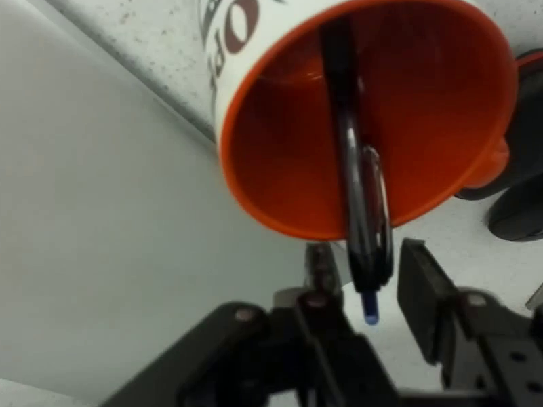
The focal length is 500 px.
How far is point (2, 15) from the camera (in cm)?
17.3
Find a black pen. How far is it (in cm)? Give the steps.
Position in the image: (362, 216)
Edges: (339, 172), (381, 167)
Size in pixels = sqrt((381 - 339)^2 + (172 - 167)^2) = 42 px
Physical size ≈ 1.4 cm
Distance = focal length * physical size / size in pixels = 500 * 1.4 / 42 = 16.7 cm
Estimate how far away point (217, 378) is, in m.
0.102
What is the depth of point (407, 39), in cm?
16.8
